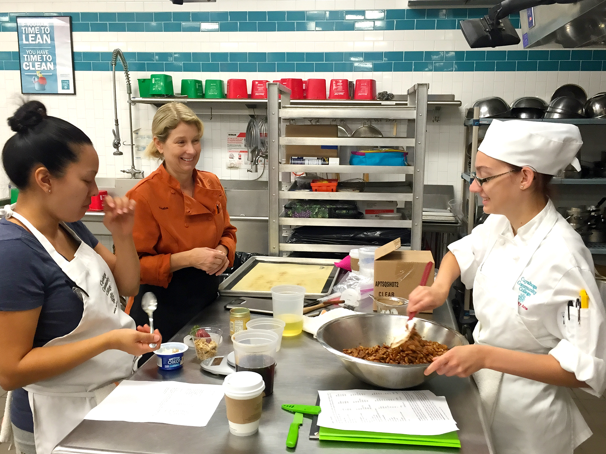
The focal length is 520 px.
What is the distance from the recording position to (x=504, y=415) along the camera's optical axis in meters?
1.57

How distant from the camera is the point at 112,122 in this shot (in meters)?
5.49

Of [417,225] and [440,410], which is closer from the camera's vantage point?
[440,410]

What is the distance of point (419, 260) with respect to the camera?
215 centimetres

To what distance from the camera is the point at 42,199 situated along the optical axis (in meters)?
1.51

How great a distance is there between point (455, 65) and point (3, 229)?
4.50 m

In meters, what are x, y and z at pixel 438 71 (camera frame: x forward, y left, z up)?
(5.01, -1.31, 1.50)

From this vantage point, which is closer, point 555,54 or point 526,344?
point 526,344

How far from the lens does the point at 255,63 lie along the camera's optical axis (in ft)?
17.2

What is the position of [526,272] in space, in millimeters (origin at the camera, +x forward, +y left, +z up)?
(1485, -646, -132)

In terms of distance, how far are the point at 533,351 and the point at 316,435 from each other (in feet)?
2.36

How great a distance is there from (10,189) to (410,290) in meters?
4.57

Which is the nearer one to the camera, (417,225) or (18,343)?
(18,343)

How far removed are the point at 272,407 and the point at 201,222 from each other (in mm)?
1243

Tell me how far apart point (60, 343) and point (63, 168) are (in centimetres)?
50

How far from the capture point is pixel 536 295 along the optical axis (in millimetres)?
1435

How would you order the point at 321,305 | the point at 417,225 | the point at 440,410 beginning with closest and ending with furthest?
the point at 440,410 → the point at 321,305 → the point at 417,225

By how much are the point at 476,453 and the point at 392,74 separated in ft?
14.5

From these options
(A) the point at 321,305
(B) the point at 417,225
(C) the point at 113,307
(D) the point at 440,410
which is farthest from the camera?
(B) the point at 417,225

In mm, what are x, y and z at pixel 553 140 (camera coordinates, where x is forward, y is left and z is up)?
(1503, -730, 251)

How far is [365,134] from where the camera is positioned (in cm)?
462

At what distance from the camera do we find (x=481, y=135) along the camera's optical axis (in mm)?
4908

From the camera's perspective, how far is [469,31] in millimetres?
2018
